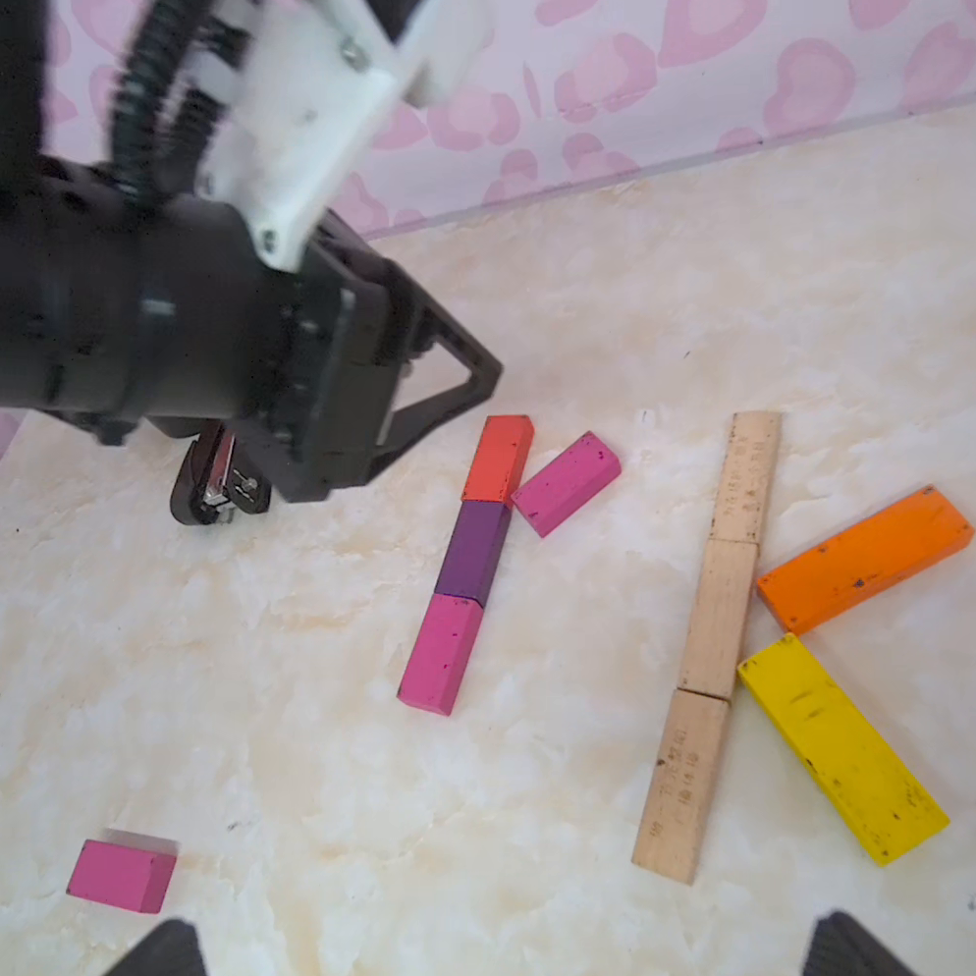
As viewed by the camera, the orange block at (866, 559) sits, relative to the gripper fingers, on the right.
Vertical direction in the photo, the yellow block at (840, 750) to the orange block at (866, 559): up.
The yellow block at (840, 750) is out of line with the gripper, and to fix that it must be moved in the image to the left.
